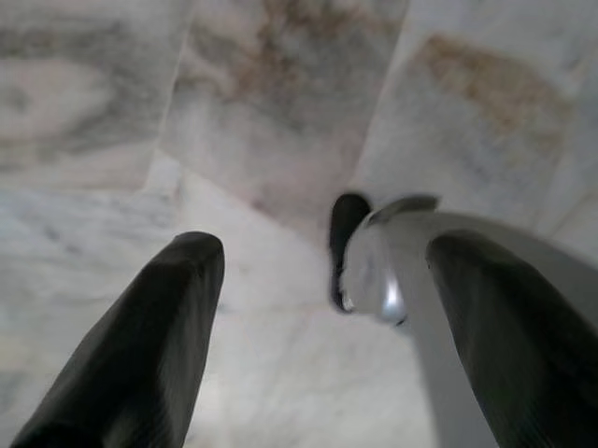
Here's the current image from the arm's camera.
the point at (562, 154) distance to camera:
614 millimeters
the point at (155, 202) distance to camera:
608 millimeters
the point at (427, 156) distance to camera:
608 millimeters
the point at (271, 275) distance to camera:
627 millimeters
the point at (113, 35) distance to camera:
578 millimeters
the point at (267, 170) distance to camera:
606 millimeters
